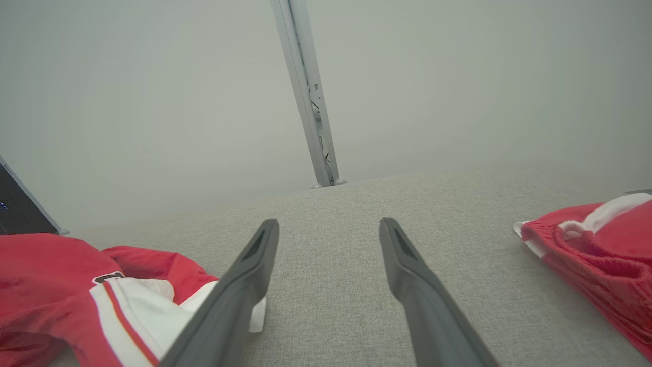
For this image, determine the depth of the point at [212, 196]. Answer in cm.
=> 79.4 cm.
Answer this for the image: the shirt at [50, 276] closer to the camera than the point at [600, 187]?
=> Yes.
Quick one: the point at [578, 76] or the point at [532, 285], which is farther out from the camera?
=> The point at [578, 76].
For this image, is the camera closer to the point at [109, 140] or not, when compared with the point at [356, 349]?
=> No.
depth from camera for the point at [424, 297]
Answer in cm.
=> 7.0 cm.
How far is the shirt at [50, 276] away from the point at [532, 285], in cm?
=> 37.8 cm.
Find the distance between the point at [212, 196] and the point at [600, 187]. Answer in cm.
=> 85.7 cm.
